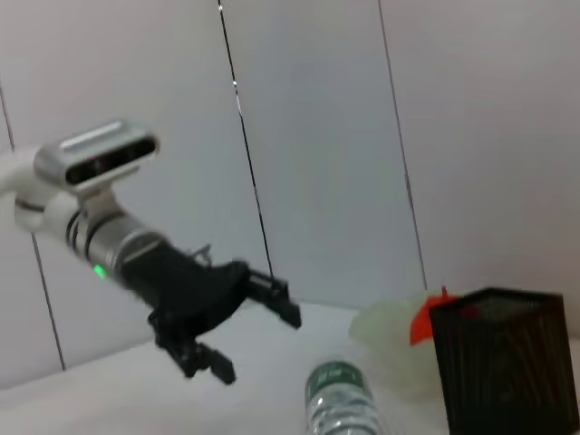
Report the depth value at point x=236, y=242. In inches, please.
41.6 inches
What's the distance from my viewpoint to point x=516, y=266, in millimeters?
650 millimeters
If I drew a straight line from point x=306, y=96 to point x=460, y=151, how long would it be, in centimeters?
30.9 centimeters
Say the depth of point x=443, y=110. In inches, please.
27.0 inches
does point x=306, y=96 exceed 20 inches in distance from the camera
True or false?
True
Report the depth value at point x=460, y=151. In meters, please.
0.678 meters
